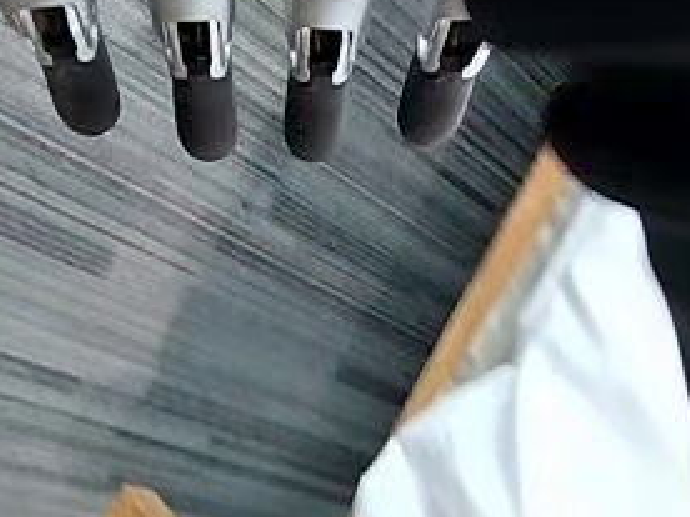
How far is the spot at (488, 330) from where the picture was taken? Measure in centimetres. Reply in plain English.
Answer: In camera coordinates, the spot at (488, 330) has a depth of 51.1 cm.
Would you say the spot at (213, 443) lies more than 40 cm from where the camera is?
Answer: Yes.
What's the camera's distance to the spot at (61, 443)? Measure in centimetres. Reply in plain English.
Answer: Relative to the camera, the spot at (61, 443) sits at a depth of 67.8 cm.
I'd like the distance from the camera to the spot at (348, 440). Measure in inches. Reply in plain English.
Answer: The camera sees the spot at (348, 440) at a depth of 35.0 in.
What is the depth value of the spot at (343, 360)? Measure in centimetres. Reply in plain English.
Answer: The spot at (343, 360) appears at a camera distance of 83.7 cm.
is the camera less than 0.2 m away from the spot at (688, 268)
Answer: Yes.
